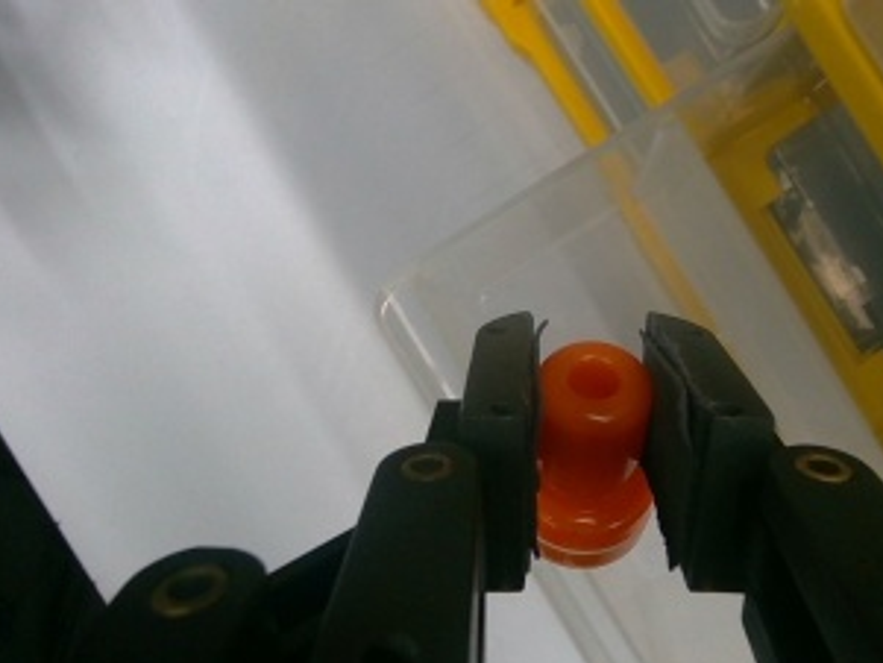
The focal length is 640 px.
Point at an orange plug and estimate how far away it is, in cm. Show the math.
Position in the image: (594, 506)
Edge pixels: (594, 344), (594, 564)
Span in the image = 564 − 344 = 220 px
True span ≈ 3.8 cm
Distance from the camera = focal length × true span / span in the image = 640 × 3.8 / 220 = 11.1 cm
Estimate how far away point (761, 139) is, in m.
0.210
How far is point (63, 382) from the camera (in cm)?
33.5
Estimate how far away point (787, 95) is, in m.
0.194
